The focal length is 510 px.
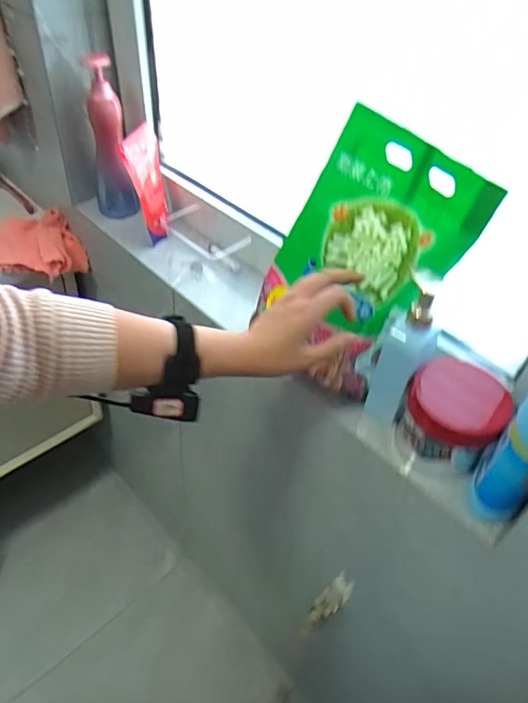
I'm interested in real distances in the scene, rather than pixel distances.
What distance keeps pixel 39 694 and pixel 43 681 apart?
0.02 m

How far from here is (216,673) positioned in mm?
1185

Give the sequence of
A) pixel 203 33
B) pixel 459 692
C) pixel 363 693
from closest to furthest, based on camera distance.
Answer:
pixel 203 33 → pixel 459 692 → pixel 363 693

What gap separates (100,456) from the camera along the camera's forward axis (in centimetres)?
152.3

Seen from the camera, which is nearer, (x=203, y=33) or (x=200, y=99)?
(x=203, y=33)

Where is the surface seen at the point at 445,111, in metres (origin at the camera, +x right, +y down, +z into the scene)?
(0.208, -0.275, 0.588)

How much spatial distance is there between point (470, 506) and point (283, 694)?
0.86 metres

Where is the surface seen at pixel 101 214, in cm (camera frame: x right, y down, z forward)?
(-27.7, -23.3, 87.5)

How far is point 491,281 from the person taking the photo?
60.8 centimetres

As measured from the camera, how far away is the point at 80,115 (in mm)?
769

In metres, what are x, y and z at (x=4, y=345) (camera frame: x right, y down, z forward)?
(-0.191, -0.005, 0.379)

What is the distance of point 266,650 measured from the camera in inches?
46.40

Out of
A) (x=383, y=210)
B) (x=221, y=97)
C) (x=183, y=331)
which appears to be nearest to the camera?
(x=183, y=331)

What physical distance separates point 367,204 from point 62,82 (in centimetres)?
50.4

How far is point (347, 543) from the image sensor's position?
100.0 centimetres

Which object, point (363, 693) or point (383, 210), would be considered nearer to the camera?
point (383, 210)

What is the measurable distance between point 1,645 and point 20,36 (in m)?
1.24

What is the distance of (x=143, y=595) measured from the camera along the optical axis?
1263mm

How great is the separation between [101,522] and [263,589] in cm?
51.0

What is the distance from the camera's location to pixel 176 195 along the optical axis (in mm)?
838

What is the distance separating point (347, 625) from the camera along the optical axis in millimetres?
1051

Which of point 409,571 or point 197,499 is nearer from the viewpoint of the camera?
point 409,571

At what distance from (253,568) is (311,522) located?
0.764 ft
